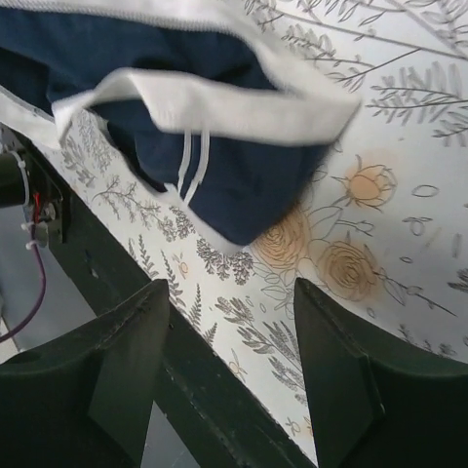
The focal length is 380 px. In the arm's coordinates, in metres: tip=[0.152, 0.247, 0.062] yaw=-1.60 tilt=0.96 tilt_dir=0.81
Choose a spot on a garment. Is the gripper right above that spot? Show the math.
Garment: at (180, 49)
Spot straight below the gripper: (307, 258)
Offset right in the picture ~ -0.040 m
Offset up in the picture ~ 0.091 m
Picture right, in the arm's axes = (cos(yaw), sin(yaw)) = (cos(-1.60), sin(-1.60)) = (-0.029, -1.000)
Picture up, in the arm's axes = (-sin(yaw), cos(yaw)) = (1.000, -0.029)
Move = offset right * picture right + offset up * picture up = -0.040 * (-0.029, -1.000) + 0.091 * (1.000, -0.029) = (0.092, 0.037) m
Target = tip + move = (0.152, 0.247) + (0.092, 0.037) = (0.244, 0.284) m
Distance to move = sqrt(0.092**2 + 0.037**2) = 0.099 m
Lined up (within 0.02 m)? 0.099 >= 0.02, so no
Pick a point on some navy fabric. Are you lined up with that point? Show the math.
Navy fabric: at (49, 58)
Spot straight below the gripper: (307, 258)
Offset right in the picture ~ -0.078 m
Offset up in the picture ~ 0.088 m
Picture right, in the arm's axes = (cos(yaw), sin(yaw)) = (cos(-1.60), sin(-1.60)) = (-0.029, -1.000)
Picture up, in the arm's axes = (-sin(yaw), cos(yaw)) = (1.000, -0.029)
Move = offset right * picture right + offset up * picture up = -0.078 * (-0.029, -1.000) + 0.088 * (1.000, -0.029) = (0.090, 0.075) m
Target = tip + move = (0.152, 0.247) + (0.090, 0.075) = (0.242, 0.322) m
Distance to move = sqrt(0.090**2 + 0.075**2) = 0.117 m
Lined up (within 0.02 m)? 0.117 >= 0.02, so no
